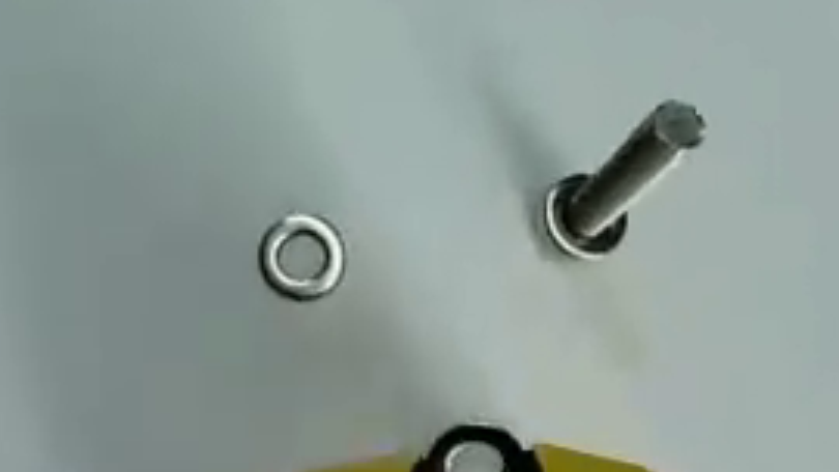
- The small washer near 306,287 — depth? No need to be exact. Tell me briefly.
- Along the camera's viewing axis, the small washer near 306,287 is 0.14 meters out.
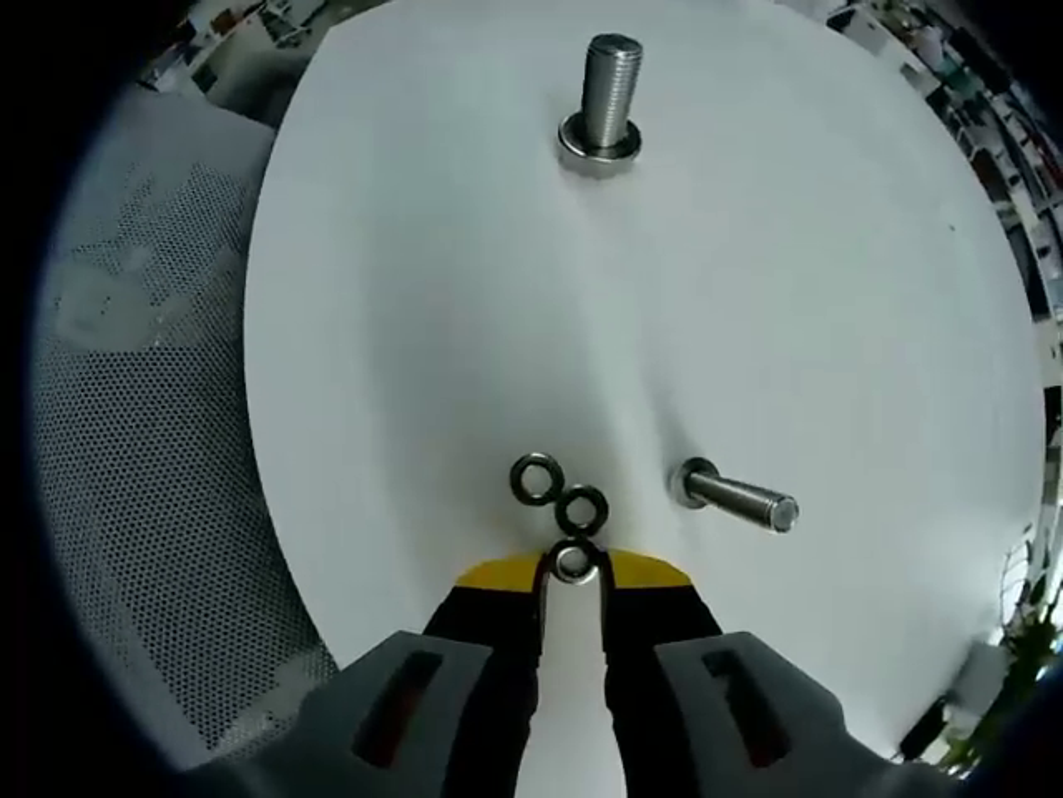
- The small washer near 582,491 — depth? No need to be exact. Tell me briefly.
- Along the camera's viewing axis, the small washer near 582,491 is 0.12 meters out.
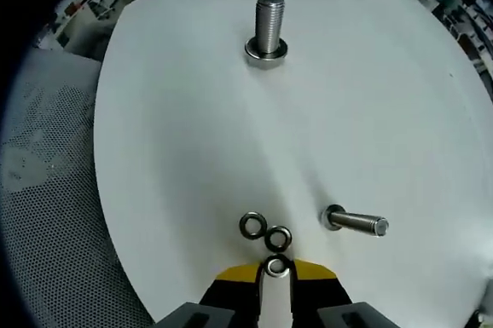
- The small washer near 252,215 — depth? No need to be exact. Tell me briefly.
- Along the camera's viewing axis, the small washer near 252,215 is 0.12 meters out.
